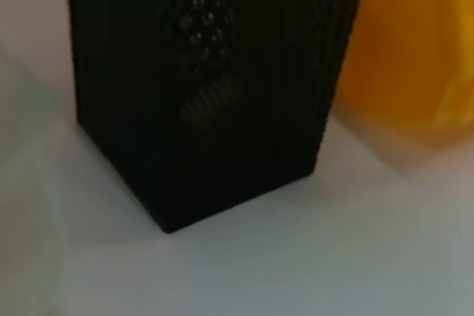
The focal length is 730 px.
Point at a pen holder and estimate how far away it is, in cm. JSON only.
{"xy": [215, 87], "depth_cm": 23.2}
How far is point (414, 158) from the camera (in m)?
0.330
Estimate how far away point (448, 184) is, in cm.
32.3
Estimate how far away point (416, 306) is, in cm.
27.6
